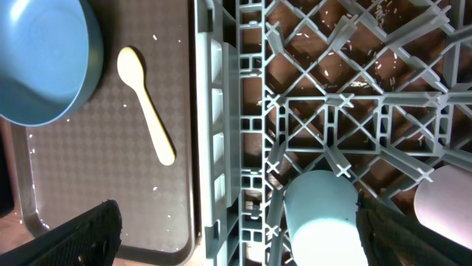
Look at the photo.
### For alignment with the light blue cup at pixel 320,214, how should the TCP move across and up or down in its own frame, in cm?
Aligning the claw with the light blue cup at pixel 320,214 in gripper coordinates takes 6.5 cm right and 5.9 cm down.

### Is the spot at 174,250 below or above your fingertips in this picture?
In the picture, the spot at 174,250 is below the fingertips.

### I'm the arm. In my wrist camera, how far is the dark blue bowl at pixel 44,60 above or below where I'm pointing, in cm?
That's 2.4 cm up, gripper frame.

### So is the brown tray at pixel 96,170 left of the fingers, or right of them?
Going by the photo, left.

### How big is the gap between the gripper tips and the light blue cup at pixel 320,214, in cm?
The light blue cup at pixel 320,214 is 10.9 cm away.

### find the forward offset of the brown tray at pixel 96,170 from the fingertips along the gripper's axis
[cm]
Around 21.8 cm forward.

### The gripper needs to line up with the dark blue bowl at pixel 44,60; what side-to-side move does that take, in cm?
Maybe 27.3 cm left.

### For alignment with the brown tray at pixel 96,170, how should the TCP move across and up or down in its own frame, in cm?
To center the brown tray at pixel 96,170 on the tool axis, the gripper moves 20.0 cm left and 12.3 cm down.

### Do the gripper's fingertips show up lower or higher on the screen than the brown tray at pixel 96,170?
In the photo, the gripper's fingertips appear lower than the brown tray at pixel 96,170.

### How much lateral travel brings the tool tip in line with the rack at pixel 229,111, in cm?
It comes to 0.5 cm left.

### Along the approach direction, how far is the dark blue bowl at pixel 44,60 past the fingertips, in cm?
The dark blue bowl at pixel 44,60: 27.7 cm.

